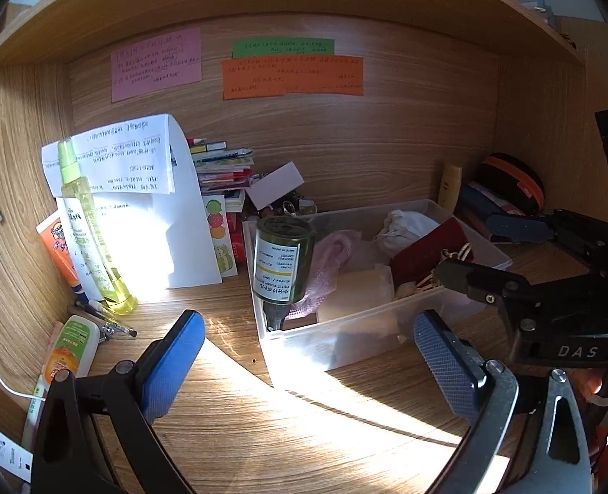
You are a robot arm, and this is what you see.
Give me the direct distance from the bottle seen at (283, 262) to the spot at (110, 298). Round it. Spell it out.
Twenty-five centimetres.
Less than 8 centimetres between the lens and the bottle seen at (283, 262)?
Nope.
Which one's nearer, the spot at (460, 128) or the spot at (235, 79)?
The spot at (235, 79).
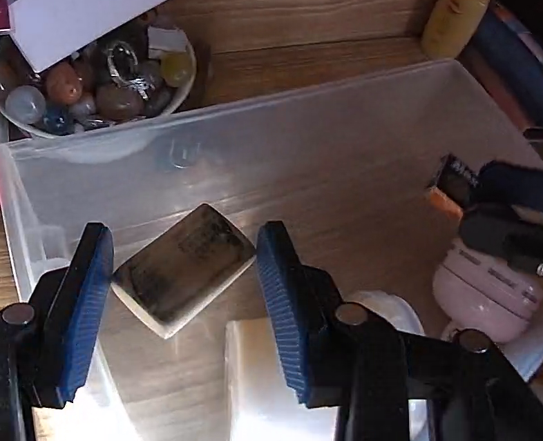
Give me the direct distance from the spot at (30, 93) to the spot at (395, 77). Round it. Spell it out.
Eighteen centimetres.
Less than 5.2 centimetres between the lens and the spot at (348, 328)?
Nope.
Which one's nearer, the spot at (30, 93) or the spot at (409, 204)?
The spot at (30, 93).
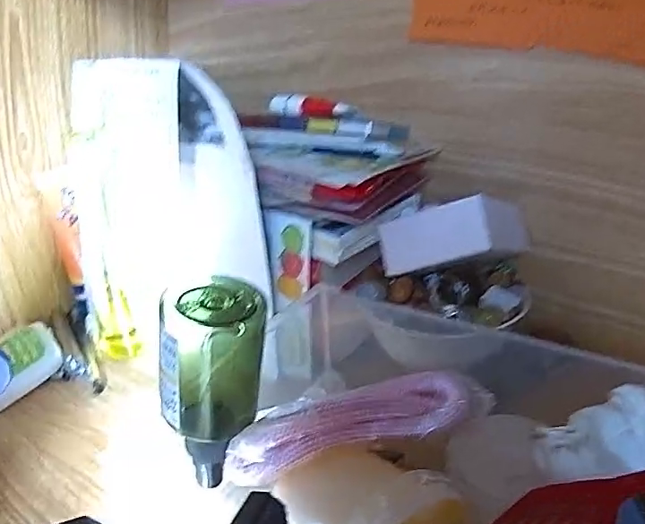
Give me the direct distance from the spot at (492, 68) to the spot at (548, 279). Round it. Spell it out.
Fifteen centimetres.
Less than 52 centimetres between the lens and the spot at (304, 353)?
Yep.
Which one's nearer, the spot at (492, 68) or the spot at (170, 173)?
The spot at (170, 173).
